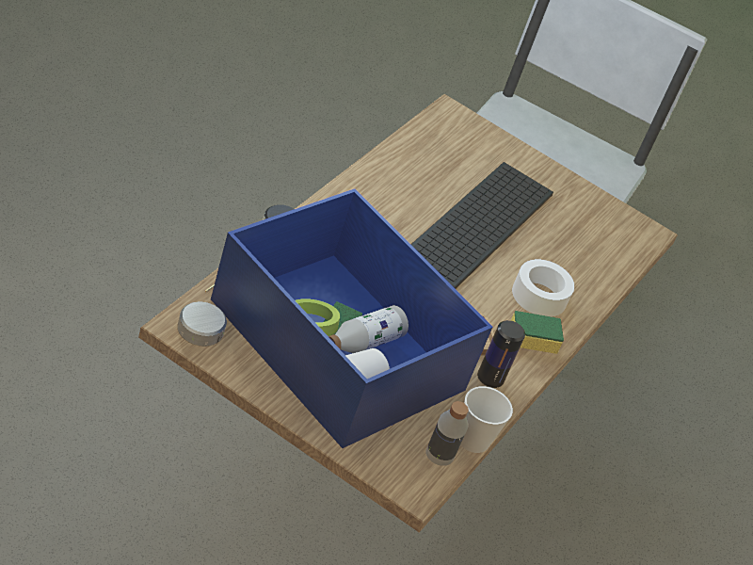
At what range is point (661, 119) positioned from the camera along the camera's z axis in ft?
12.716

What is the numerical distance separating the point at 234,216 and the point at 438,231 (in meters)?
1.087

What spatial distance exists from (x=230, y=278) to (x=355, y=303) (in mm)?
279

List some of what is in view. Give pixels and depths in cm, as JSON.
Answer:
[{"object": "keyboard", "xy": [480, 222], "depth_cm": 324.2}]

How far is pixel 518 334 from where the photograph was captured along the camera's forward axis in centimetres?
284.6

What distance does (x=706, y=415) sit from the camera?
159.77 inches

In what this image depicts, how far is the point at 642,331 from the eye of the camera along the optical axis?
4233 mm

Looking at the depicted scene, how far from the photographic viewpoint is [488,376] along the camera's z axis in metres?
2.904

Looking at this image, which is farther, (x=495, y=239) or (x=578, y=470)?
(x=578, y=470)

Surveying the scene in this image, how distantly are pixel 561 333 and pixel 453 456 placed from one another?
0.410 meters

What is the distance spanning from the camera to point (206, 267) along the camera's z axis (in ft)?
13.060

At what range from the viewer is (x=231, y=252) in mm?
2803

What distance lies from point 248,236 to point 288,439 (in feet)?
1.233

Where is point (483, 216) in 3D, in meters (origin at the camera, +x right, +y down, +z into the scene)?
(0.221, -0.138, 3.260)

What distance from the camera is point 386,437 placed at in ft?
9.080

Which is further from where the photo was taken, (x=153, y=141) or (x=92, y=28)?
(x=92, y=28)

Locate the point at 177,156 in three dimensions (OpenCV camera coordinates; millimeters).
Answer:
(-540, -341, 4266)

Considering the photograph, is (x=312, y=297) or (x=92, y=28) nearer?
(x=312, y=297)
